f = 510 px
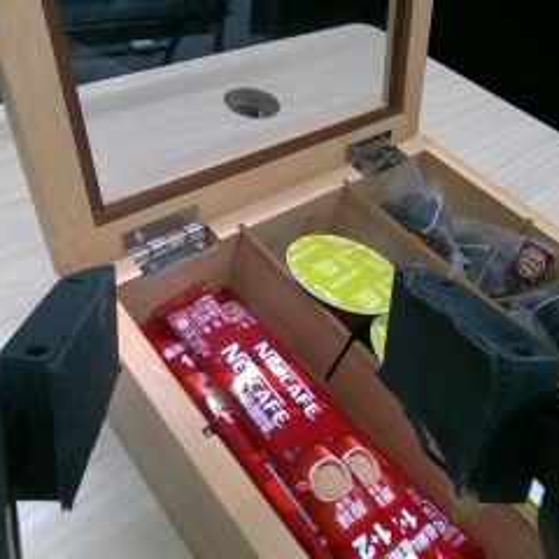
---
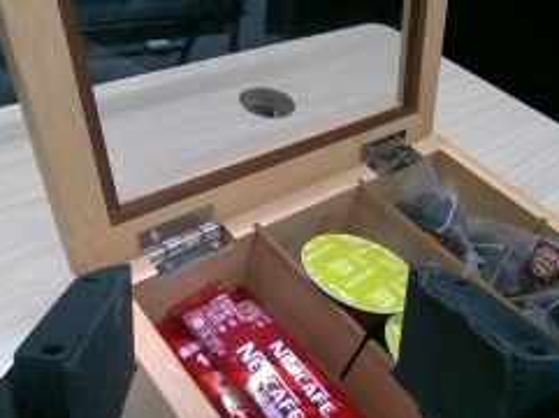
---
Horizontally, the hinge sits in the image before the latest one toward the left.
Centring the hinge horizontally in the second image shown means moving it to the right.
